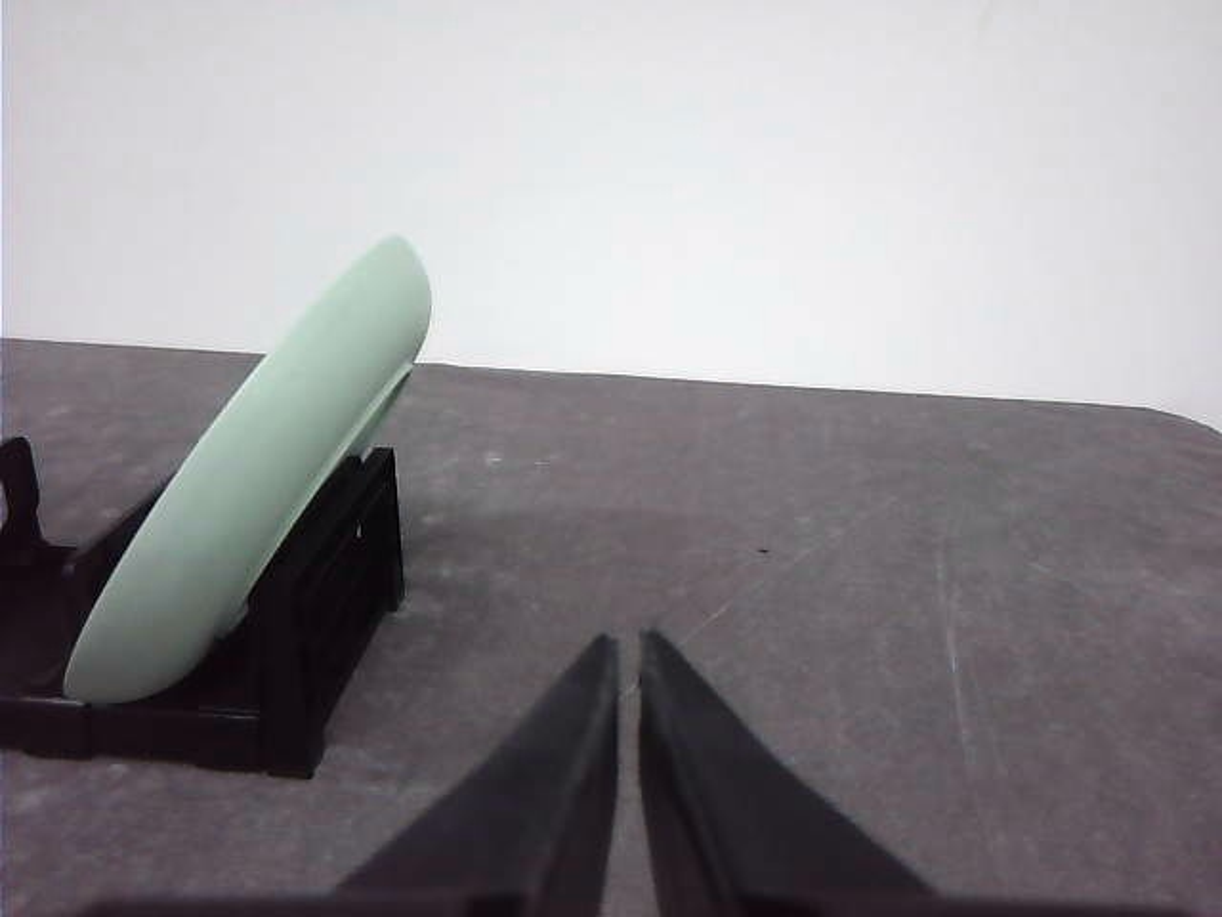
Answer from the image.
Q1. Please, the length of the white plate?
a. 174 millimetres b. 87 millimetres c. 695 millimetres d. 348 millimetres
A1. a

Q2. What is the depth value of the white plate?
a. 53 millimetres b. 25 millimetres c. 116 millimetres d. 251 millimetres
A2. d

